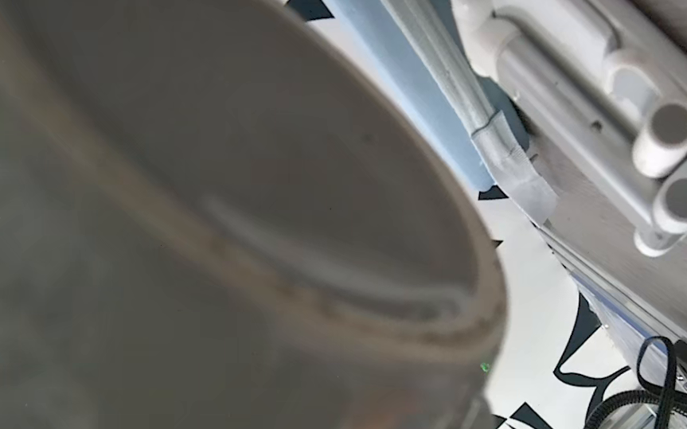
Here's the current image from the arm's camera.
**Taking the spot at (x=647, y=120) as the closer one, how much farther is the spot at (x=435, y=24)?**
In this image, the spot at (x=435, y=24) is behind the spot at (x=647, y=120) by roughly 11.4 cm.

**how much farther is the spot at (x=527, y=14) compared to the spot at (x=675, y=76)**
Behind the spot at (x=675, y=76), at a greater camera distance, sits the spot at (x=527, y=14), by 3.3 cm.

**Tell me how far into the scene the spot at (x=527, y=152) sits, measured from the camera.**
From the viewpoint of this photo, the spot at (x=527, y=152) is 28.4 cm away.

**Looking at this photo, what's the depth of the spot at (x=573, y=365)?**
The estimated depth of the spot at (x=573, y=365) from the camera is 55.5 cm.

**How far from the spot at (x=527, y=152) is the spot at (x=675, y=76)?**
As the crow flies, the spot at (x=675, y=76) to the spot at (x=527, y=152) is 17.7 cm.

